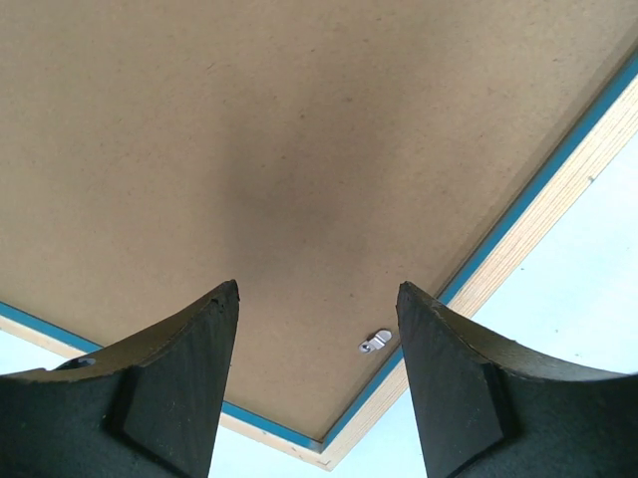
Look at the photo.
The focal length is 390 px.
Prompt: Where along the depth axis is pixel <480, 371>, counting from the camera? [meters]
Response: approx. 0.070 m

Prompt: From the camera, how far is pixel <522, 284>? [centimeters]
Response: approx. 18.2 cm

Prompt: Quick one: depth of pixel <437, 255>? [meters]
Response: approx. 0.177 m

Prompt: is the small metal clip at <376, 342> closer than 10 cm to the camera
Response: no

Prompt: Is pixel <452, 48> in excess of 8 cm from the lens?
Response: yes

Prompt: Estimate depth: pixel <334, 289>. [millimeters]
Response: approx. 197 mm

